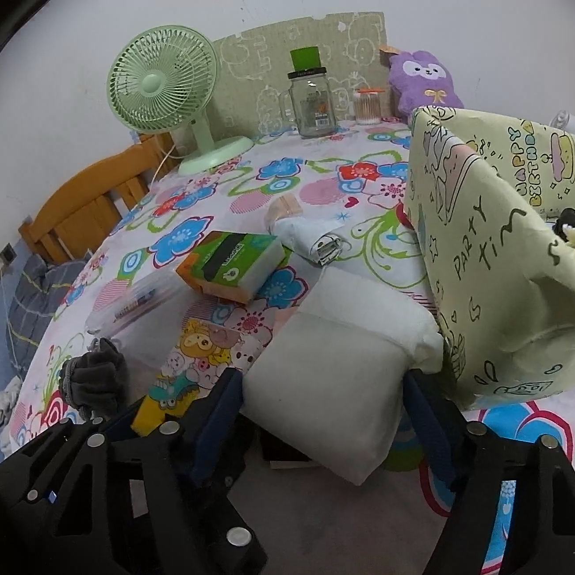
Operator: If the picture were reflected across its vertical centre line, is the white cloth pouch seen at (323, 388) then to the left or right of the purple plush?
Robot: Right
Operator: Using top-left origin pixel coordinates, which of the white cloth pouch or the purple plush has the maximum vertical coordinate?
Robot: The white cloth pouch
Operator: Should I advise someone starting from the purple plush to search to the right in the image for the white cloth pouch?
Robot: No
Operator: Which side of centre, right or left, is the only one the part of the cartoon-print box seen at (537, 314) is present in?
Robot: Right
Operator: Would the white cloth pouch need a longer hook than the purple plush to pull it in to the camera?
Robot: No
